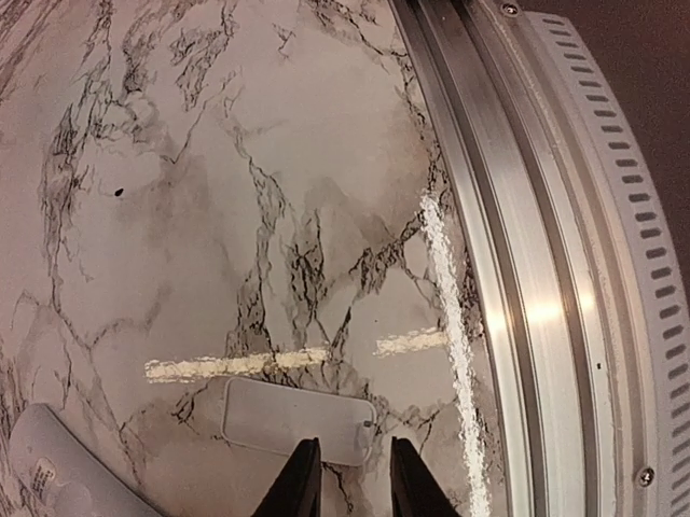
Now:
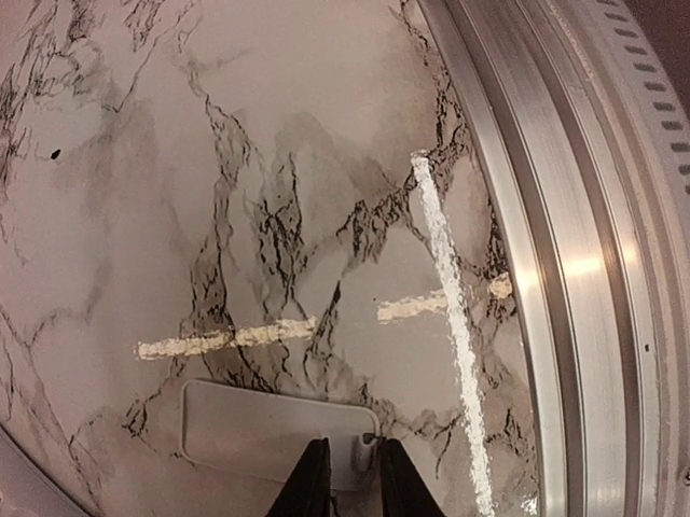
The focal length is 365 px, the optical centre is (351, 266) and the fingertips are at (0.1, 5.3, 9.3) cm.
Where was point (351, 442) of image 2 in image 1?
[355, 427]
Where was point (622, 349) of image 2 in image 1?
[577, 366]
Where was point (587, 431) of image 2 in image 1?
[545, 431]
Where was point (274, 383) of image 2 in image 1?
[298, 381]
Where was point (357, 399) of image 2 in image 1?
[360, 394]
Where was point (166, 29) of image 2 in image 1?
[213, 94]
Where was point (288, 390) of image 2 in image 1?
[309, 386]
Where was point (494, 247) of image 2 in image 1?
[468, 284]
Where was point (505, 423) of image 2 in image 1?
[474, 420]
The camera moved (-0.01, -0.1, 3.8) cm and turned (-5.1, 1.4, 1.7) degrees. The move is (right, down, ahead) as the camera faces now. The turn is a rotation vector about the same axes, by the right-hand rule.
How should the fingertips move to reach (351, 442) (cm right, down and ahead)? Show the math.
Same point in image 1: (355, 427)
Lens distortion: significant, but it mostly cancels in the depth
Corrected for the turn = (355, 427) rotated by (5.1, -1.4, -1.7) degrees = (350, 389)
Disparity in y = 389 − 442 = -53 px
Pixels from centre = 389 − 266 = 123 px
Depth = (focal length × move down − pixels from centre × move ahead) / disparity = (365 × (-0.1) − 123 × 3.8) / (-53) = (-36.5 − 467.4) / (-53) = -503.9 / (-53) = 9.5 cm
Right of the camera ≈ 0.0 cm
Down from the camera ≈ 5.0 cm
From the fingertips = (right, down, depth) − fingertips = (0.0, 5.0, 9.5) − (0.1, 5.3, 9.3) = (-0.1, -0.3, 0.2) cm
Between the fingers? yes
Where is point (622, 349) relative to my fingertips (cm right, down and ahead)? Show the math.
Same point in image 1: (577, 366)
Lens distortion: too large to triangulate
Depth by eye ≈ 10.3 cm
Right of the camera ≈ 9.7 cm
Down from the camera ≈ 3.0 cm
From the fingertips = (right, down, depth) − fingertips = (9.7, 3.0, 10.3) − (0.1, 5.3, 9.3) = (9.6, -2.3, 1.0) cm
Between the fingers? no
